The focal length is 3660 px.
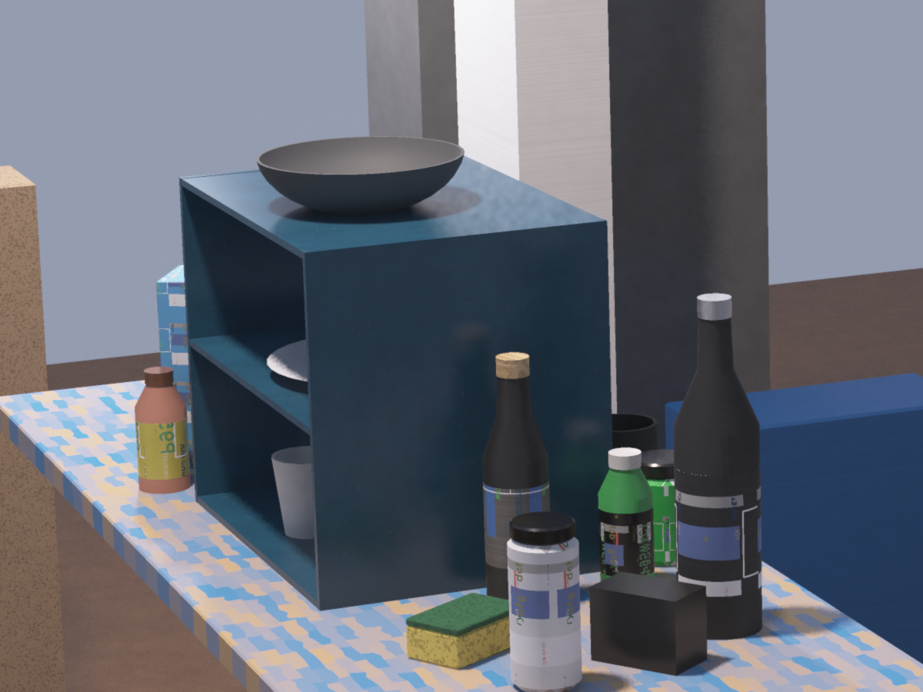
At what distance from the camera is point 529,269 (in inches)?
131.60

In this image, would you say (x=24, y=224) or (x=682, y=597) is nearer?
(x=682, y=597)

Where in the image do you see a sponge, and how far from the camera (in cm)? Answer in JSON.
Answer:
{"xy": [460, 631], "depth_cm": 315.6}

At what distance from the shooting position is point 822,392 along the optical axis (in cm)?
488.4

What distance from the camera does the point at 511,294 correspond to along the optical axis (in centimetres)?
334.1

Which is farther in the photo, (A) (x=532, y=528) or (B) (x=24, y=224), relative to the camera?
(B) (x=24, y=224)

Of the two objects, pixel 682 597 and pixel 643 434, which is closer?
pixel 682 597

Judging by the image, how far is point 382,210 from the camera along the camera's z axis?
11.194 ft

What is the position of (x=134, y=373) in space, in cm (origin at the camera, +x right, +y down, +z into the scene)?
(-71.0, 5.9, 793.8)

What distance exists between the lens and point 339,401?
3.305 metres

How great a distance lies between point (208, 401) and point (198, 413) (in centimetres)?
1.5

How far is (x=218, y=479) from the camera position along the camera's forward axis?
12.174ft

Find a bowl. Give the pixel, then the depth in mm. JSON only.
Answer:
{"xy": [361, 155], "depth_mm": 3545}

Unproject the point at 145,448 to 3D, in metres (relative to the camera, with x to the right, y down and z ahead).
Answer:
(-0.323, 0.105, 3.739)

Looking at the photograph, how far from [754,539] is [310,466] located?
0.507 m

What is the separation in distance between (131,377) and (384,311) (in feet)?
15.230

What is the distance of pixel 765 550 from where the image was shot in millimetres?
4762

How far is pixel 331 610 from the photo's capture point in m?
3.341

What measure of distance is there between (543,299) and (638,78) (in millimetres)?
1783
